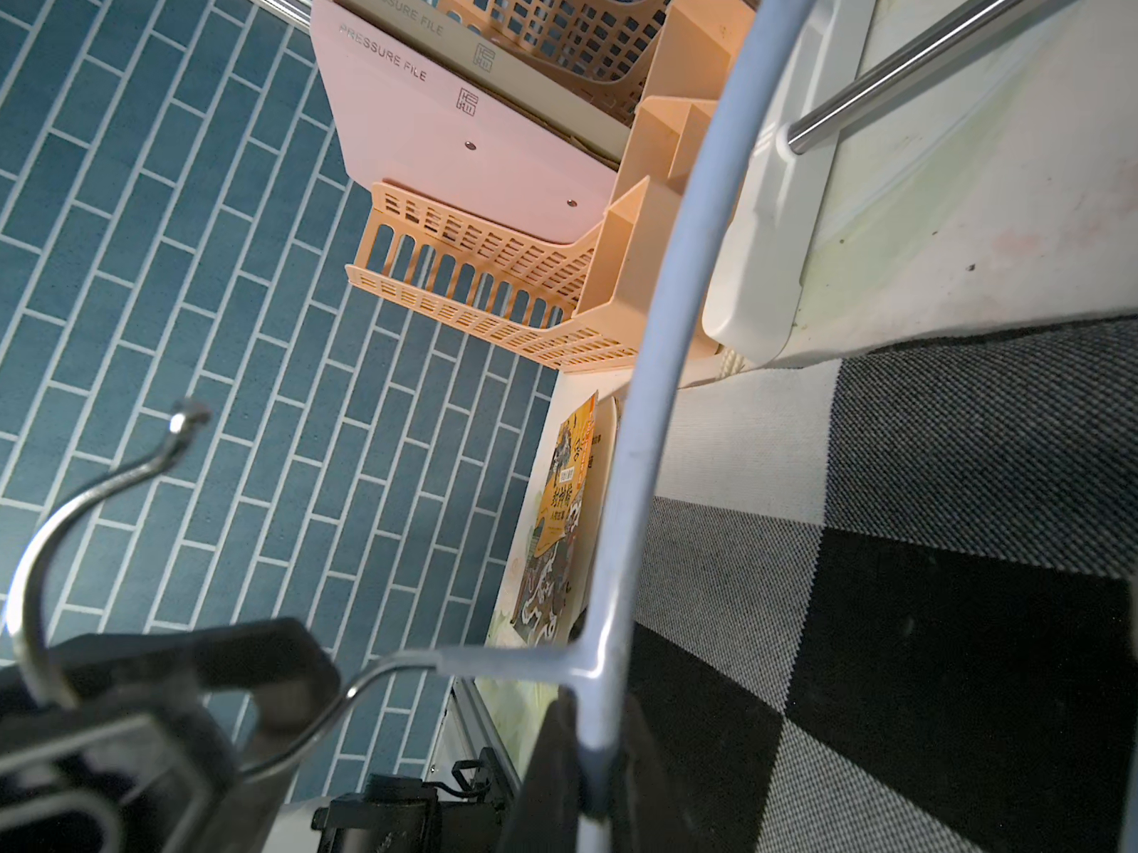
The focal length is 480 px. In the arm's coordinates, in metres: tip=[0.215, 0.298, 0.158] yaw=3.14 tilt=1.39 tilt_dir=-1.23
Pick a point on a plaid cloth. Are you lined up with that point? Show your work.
Plaid cloth: at (912, 505)
Where the gripper would land if lowered vertically: (952, 779)
Gap right in the picture ≈ 0.024 m (measured parallel to the ground, though from here the point appears left of the landing spot)
Gap up in the picture ≈ 0.075 m
Picture right, in the arm's axes = (cos(yaw), sin(yaw)) = (cos(3.14), sin(3.14)) = (-1.000, 0.002)
Picture up, in the arm's axes = (-sin(yaw), cos(yaw)) = (-0.002, -1.000)
Move = gap right × picture right + gap up × picture up = 0.024 × (-1.000, 0.002) + 0.075 × (-0.002, -1.000) = (-0.024, -0.075) m
New position = tip + move = (0.215, 0.298) + (-0.024, -0.075) = (0.191, 0.223) m
Distance to move = √((-0.024)² + (-0.075)²) = 0.079 m
Lined up (within 0.02 m)? 0.079 ≥ 0.02, so no
